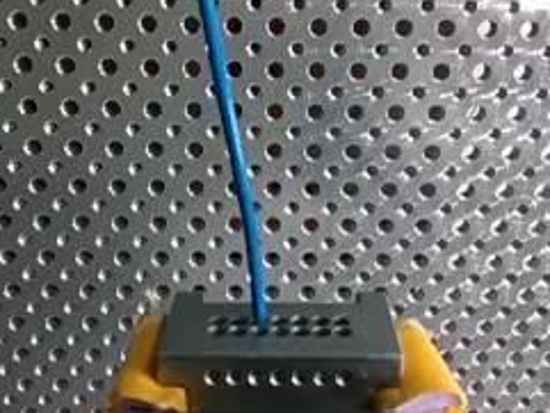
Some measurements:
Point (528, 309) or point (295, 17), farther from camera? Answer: point (528, 309)
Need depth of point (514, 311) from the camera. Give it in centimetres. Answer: 38.2
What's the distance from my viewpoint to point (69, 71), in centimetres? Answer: 33.7
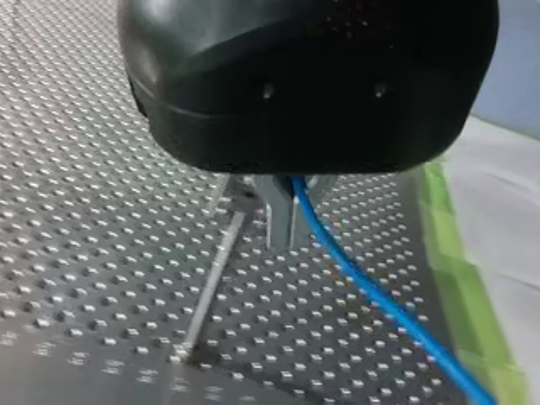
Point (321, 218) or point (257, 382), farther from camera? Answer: point (321, 218)
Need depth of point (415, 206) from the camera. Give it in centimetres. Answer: 54.8
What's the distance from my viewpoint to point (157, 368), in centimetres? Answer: 29.5
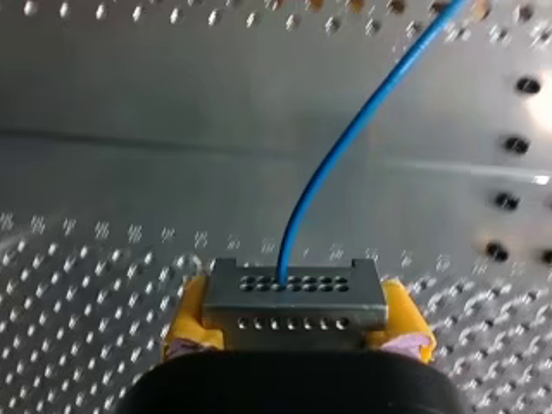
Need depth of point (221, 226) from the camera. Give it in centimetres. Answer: 30.2
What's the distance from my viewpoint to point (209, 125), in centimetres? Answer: 28.6
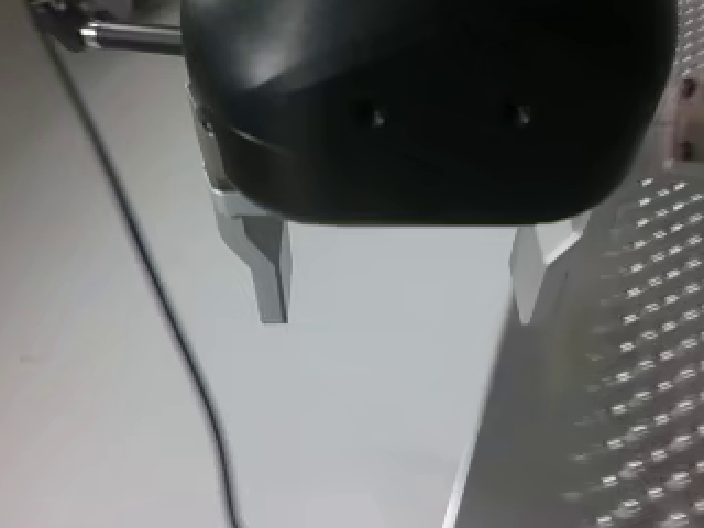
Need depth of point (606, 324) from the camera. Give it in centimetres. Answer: 37.1
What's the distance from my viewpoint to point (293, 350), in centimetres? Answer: 38.1
